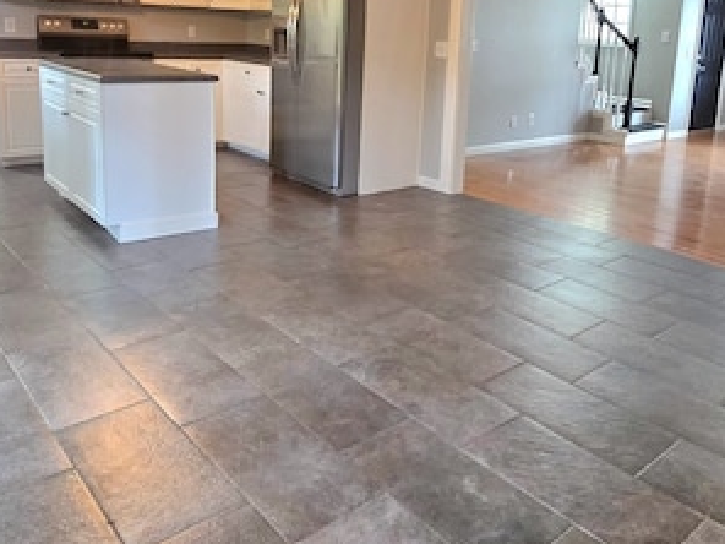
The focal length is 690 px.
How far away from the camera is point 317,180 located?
17.1 ft

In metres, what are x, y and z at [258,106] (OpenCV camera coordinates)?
(-0.92, -1.50, 6.04)

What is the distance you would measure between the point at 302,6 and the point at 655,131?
533 cm

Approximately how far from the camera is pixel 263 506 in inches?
77.5

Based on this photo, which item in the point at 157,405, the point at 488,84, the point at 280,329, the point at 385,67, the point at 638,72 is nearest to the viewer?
the point at 157,405

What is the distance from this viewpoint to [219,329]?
295 centimetres

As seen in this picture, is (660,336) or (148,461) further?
(660,336)

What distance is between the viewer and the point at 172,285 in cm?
337

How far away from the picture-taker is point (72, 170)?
433 centimetres

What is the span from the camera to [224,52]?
271 inches

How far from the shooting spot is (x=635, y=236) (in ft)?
14.5

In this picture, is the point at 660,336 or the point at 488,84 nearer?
the point at 660,336

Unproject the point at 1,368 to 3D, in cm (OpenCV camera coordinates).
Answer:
(-128, 32, 260)

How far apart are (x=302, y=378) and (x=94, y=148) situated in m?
2.15

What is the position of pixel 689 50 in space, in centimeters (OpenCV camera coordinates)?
(425, -288, 838)

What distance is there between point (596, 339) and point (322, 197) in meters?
2.59

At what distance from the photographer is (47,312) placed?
3.05 metres

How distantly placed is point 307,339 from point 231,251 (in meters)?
1.17

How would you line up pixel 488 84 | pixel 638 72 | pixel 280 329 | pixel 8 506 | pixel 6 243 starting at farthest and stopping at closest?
pixel 638 72
pixel 488 84
pixel 6 243
pixel 280 329
pixel 8 506

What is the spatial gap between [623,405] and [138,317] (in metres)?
1.97

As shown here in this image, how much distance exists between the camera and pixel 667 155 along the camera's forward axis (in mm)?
7336

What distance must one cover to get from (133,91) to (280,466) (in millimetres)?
2493

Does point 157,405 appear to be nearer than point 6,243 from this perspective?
Yes
